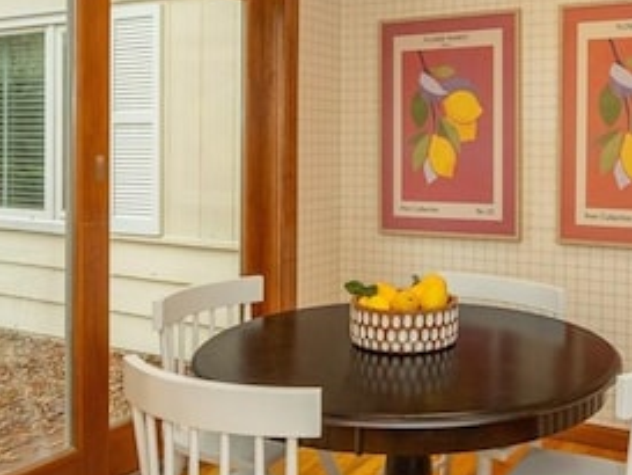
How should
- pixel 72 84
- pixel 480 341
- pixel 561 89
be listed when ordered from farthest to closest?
pixel 561 89, pixel 72 84, pixel 480 341

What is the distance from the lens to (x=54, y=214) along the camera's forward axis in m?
2.78

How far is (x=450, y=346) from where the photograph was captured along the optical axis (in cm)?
225

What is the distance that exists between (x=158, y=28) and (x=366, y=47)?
1.22 metres

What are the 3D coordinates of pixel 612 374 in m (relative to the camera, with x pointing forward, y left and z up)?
(2.06, -0.69, -0.32)

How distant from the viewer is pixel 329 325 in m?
2.53

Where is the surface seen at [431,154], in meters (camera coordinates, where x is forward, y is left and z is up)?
(3.99, -0.54, 0.39)

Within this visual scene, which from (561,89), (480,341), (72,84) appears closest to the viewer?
(480,341)

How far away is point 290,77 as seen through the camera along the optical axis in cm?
375

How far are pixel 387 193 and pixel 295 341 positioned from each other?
1.90 meters

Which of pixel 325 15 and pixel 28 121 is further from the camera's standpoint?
pixel 325 15

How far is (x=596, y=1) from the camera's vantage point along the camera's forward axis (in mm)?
3570

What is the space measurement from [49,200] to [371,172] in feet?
5.96

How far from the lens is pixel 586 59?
11.8 ft

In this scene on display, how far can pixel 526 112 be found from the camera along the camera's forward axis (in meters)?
3.77

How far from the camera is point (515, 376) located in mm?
1998

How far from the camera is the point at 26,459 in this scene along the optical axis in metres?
2.72

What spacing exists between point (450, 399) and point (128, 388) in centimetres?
67

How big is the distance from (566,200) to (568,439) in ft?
3.40

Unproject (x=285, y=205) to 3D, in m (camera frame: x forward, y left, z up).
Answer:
(3.79, 0.14, 0.15)

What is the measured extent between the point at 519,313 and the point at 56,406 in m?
1.55

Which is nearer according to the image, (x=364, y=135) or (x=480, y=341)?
(x=480, y=341)
